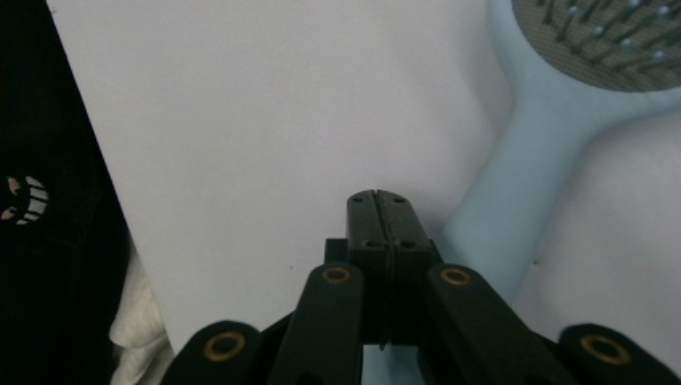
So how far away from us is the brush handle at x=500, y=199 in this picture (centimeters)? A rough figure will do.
Looks like 10 cm.
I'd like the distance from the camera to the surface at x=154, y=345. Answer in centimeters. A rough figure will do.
The surface at x=154, y=345 sits about 20 cm away.
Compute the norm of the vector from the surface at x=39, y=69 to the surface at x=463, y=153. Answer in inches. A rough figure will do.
My estimate is 8 in.
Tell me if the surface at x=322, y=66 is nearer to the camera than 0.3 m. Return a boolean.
True
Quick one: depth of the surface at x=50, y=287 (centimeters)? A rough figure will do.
Approximately 16 cm.
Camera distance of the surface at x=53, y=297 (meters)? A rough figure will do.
About 0.17 m.
